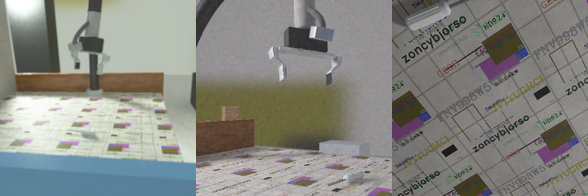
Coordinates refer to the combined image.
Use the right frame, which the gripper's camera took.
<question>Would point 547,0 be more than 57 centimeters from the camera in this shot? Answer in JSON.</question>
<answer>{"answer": false}</answer>
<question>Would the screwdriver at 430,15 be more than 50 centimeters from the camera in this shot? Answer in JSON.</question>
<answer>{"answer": false}</answer>
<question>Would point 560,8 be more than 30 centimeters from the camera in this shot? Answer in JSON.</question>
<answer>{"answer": false}</answer>
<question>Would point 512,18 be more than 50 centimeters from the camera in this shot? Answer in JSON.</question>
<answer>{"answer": false}</answer>
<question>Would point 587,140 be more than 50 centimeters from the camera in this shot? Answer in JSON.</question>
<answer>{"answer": false}</answer>
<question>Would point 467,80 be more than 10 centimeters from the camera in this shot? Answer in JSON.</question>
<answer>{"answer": true}</answer>
